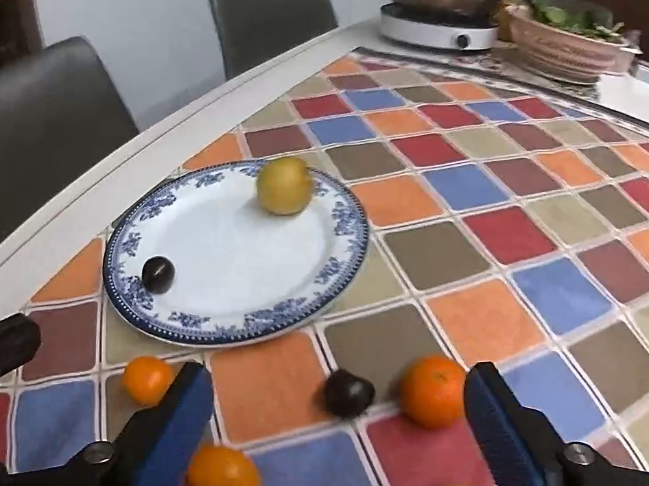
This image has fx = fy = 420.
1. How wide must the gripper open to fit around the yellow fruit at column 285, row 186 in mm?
about 49 mm
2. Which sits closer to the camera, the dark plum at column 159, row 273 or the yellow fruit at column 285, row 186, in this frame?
the dark plum
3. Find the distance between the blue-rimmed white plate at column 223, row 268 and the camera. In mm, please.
about 317 mm
